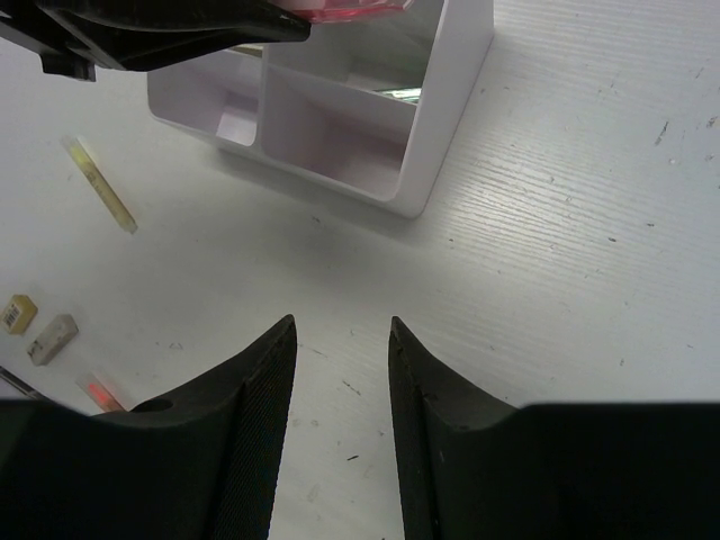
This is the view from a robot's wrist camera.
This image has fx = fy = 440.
Work out how far the surface at column 248, row 241 is from the camera's viewpoint. (Unit: mm) A rough figure will do. Just the number. Answer: 349
Looking at this photo, what's the depth of the surface at column 699, row 398? (Unit: mm) A rough figure will do. Just the number. Answer: 249
Between the surface at column 492, row 111 and the surface at column 699, row 398, how far is it? (Unit: mm) A rough figure will do. Just the number. Answer: 213
What depth does the camera see the surface at column 524, row 251 at? (Unit: mm) A rough figure will do. Just the number. Answer: 282
Compute the depth of the surface at column 98, row 62 in camera coordinates. (Unit: mm) A rough figure will do. Just the number. Answer: 172
Distance of the surface at column 235, row 307 relative to the surface at column 98, row 62? (Unit: mm) A rough figure will do. Just the number. Answer: 209
Please compute the straight-line distance between the surface at column 116, row 240 and the surface at column 524, row 251. (Unit: mm) A rough figure will do. Just the number. Answer: 344
